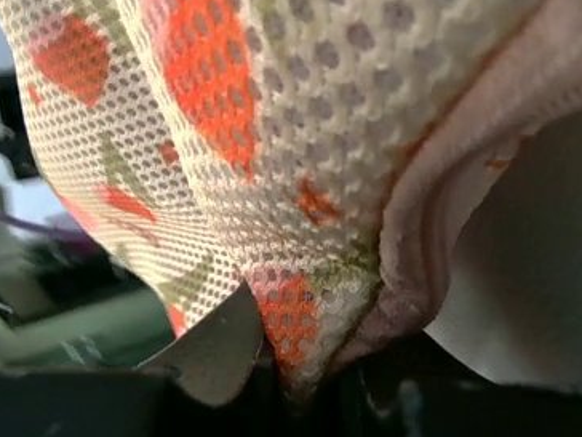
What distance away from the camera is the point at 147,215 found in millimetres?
135

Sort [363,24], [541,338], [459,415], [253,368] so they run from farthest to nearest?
[541,338] → [253,368] → [363,24] → [459,415]

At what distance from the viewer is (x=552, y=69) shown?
1.97 inches

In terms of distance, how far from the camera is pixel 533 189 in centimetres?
8.9

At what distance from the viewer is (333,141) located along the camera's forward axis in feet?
0.22

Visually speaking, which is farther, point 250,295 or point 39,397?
point 250,295

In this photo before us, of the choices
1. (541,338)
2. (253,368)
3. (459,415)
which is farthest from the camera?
(541,338)

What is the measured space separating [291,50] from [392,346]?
4.4cm

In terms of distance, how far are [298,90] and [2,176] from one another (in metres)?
0.47

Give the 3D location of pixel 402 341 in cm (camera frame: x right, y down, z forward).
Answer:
(1.5, 1.7, 8.7)

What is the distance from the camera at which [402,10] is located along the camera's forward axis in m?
0.05

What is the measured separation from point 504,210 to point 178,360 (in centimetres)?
5.5

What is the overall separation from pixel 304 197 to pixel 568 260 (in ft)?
0.13

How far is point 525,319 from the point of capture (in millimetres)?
103

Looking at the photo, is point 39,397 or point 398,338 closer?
point 39,397

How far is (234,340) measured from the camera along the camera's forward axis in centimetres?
8.9

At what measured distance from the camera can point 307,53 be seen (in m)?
0.06

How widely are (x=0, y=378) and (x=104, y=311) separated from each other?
660.9 centimetres

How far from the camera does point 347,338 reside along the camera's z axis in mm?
83

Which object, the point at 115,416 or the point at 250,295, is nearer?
the point at 115,416

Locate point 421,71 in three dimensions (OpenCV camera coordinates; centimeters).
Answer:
(1.2, -1.3, 5.6)

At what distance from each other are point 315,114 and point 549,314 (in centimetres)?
5.4

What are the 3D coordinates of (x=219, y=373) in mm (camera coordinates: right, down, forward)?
(-8, 18, 76)
